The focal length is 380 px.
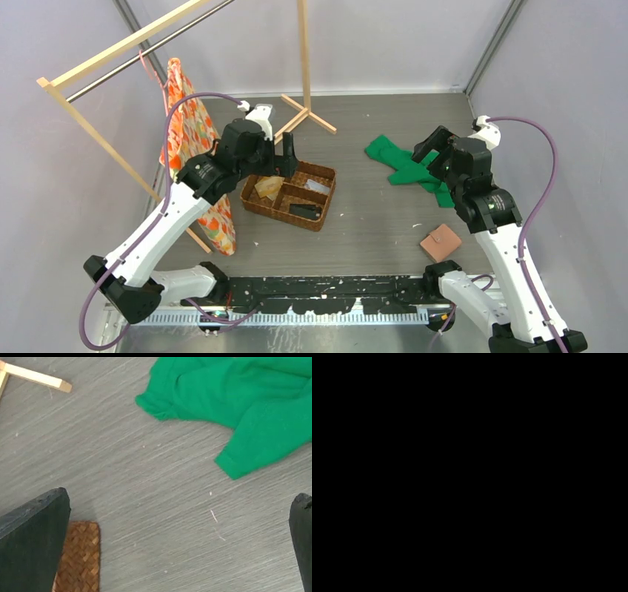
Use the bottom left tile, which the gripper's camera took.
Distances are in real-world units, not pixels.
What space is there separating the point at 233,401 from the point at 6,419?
372 mm

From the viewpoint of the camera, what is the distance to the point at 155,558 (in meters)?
0.450

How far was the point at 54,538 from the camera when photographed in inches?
5.51

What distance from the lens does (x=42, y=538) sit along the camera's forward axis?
128mm

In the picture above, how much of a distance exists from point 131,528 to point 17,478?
0.211m

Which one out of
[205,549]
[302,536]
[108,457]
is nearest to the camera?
[302,536]

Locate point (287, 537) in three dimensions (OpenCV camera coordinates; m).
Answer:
(0.136, 0.064, 0.383)

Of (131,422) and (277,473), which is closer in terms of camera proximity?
(277,473)

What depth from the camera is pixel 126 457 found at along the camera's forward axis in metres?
0.489

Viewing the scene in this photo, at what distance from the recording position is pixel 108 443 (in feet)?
1.660

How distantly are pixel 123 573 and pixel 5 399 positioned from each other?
1.122 ft

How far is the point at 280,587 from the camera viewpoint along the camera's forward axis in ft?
1.247

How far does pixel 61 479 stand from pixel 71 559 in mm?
133

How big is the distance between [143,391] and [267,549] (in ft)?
0.816

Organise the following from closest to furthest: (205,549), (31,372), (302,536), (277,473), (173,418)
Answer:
1. (302,536)
2. (277,473)
3. (205,549)
4. (173,418)
5. (31,372)

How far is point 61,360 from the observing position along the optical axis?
570mm

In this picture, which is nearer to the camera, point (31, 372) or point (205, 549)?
point (205, 549)

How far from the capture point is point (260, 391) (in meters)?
0.395

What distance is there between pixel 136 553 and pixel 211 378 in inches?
8.80

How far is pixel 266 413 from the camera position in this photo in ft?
1.217

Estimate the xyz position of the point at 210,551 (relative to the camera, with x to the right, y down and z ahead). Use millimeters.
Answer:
(60, 85, 420)

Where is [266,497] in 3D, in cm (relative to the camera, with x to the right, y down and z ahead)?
(11.8, 2.4, 39.9)

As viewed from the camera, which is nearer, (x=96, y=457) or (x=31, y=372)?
(x=96, y=457)
